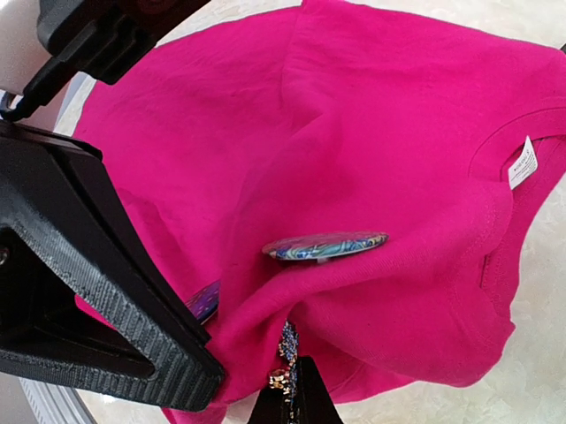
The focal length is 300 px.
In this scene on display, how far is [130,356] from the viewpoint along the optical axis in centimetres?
6.9

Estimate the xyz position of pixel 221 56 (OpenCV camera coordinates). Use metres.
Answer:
(-0.072, -0.178, 0.308)

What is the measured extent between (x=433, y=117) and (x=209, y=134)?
19.5cm

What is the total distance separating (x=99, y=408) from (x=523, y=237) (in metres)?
0.409

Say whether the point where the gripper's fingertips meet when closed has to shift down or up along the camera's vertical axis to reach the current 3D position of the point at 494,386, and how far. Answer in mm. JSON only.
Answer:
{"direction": "down", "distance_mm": 54}

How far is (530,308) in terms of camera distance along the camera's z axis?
0.450ft

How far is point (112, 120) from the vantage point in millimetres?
362

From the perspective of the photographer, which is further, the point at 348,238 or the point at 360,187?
the point at 360,187

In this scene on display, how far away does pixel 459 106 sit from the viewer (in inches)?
7.23

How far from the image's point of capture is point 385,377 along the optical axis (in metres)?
0.154

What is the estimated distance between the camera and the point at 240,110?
26.5 cm

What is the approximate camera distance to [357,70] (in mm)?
225

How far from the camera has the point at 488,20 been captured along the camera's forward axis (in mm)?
201

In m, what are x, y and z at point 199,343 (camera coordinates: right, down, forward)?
(-0.021, 0.032, 0.067)

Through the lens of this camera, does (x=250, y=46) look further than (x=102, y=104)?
No

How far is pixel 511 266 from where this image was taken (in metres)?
0.142

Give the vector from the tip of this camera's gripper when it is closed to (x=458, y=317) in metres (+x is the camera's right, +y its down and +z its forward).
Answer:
(0.087, 0.001, 0.037)

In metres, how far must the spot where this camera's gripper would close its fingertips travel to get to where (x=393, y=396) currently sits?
0.109

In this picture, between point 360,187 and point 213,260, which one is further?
point 213,260

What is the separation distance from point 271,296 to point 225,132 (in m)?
0.209

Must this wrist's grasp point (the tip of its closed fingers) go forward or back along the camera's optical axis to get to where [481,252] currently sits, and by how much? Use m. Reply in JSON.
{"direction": "forward", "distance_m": 0.047}

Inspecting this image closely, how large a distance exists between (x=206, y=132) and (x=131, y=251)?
0.729ft

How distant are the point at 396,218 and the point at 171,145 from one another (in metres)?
0.231

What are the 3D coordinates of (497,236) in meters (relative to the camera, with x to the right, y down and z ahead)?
(0.121, 0.014, 0.142)

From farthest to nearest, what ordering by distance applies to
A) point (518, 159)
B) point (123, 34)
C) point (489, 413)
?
point (518, 159) > point (489, 413) > point (123, 34)

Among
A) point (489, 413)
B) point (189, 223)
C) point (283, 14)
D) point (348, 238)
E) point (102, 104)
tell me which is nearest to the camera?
point (348, 238)

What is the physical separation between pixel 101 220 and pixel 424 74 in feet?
0.769
